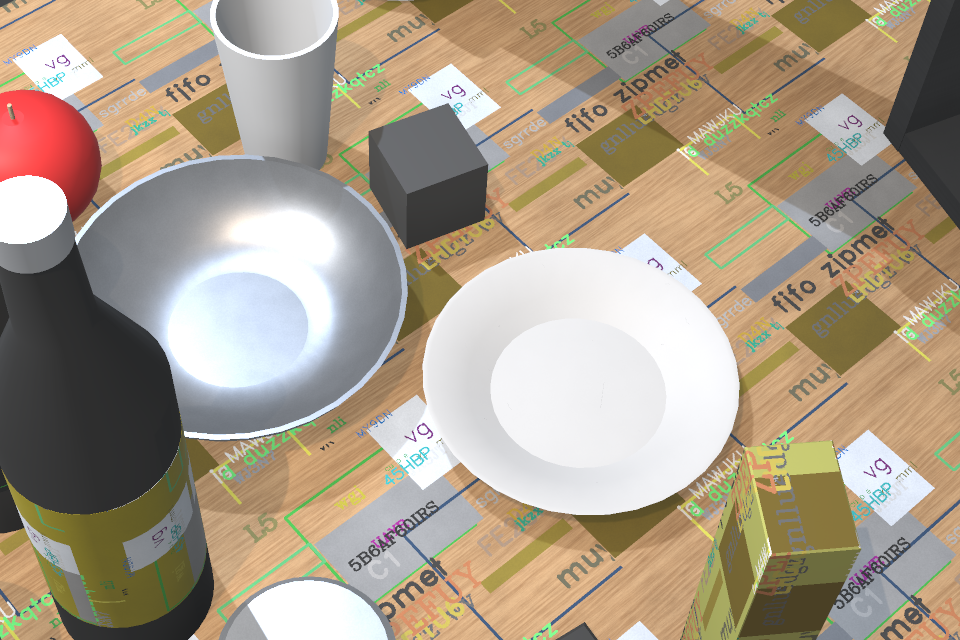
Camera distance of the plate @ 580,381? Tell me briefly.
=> From the lens, the plate @ 580,381 is about 89.8 cm away.
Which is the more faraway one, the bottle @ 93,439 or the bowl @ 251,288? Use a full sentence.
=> In this photo, of the bottle @ 93,439 and the bowl @ 251,288, the more distant one is the bowl.
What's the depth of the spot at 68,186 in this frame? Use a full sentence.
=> The spot at 68,186 lies at roughly 90.1 cm from the camera.
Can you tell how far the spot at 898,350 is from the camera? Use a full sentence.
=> The range from the camera to the spot at 898,350 is 92.2 cm.
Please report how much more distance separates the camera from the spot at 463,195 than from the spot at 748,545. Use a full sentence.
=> Measured from the camera, the spot at 463,195 sits behind the spot at 748,545 by 27.0 cm.
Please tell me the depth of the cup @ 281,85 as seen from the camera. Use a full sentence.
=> The distance between the lens and the cup @ 281,85 is 89.1 cm.
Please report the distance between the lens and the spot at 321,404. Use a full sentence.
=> The z-distance from the camera to the spot at 321,404 is 86.2 cm.
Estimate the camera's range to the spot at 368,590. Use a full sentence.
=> Seen from the camera, the spot at 368,590 lies at a depth of 82.8 cm.
